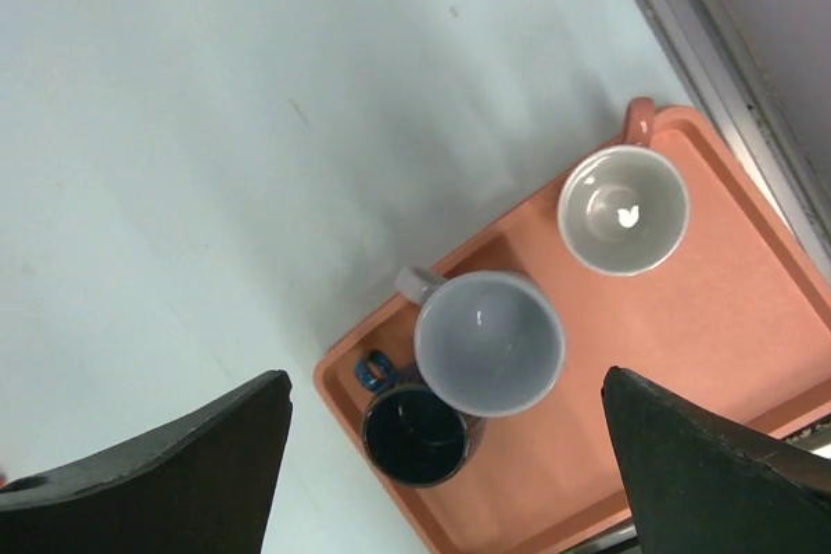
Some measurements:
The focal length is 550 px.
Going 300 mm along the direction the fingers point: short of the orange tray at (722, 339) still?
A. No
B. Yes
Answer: A
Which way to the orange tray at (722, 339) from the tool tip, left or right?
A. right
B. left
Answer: A
